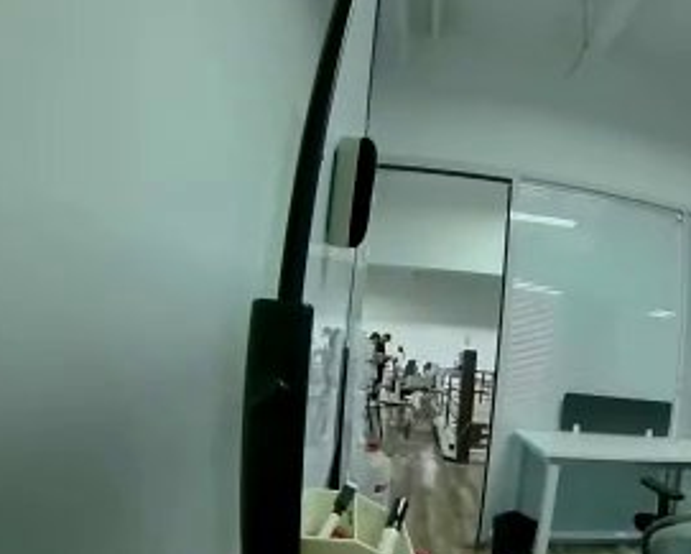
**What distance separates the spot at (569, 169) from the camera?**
approx. 2.34 meters

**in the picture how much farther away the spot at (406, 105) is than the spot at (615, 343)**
approx. 0.65 meters

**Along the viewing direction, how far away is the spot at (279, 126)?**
approx. 1.73 meters

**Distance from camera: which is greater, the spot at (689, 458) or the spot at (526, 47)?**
the spot at (526, 47)

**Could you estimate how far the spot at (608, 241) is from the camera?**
approx. 2.18 meters

